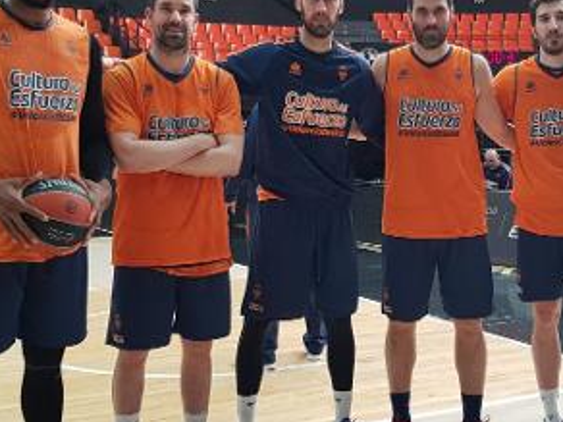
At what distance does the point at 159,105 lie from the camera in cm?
340

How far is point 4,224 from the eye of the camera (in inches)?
113

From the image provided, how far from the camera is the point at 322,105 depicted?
12.2 ft

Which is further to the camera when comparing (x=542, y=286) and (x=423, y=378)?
(x=423, y=378)

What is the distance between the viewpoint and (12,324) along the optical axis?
9.76 feet

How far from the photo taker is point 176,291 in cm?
346

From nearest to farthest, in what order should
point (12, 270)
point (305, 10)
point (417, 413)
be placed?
point (12, 270) < point (305, 10) < point (417, 413)

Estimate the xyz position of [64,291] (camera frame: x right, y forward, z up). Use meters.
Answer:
(-0.73, 3.07, -0.27)

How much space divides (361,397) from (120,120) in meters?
2.31

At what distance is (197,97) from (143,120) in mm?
228

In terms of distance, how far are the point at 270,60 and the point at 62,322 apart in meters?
1.40

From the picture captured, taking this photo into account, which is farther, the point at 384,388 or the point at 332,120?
the point at 384,388

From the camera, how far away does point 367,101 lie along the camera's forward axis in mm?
3822

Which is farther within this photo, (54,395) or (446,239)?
(446,239)

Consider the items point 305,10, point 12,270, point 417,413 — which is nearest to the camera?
point 12,270

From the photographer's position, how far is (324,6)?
143 inches

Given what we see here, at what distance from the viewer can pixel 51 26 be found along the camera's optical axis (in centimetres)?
307

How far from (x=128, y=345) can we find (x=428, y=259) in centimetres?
133

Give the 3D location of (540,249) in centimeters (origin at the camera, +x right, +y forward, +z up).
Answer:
(115, 383, -17)

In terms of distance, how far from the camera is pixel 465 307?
12.3 ft

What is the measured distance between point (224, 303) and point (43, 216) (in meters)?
0.86

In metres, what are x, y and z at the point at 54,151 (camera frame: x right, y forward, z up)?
(-0.75, 3.03, 0.20)

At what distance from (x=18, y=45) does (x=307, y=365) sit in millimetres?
3322
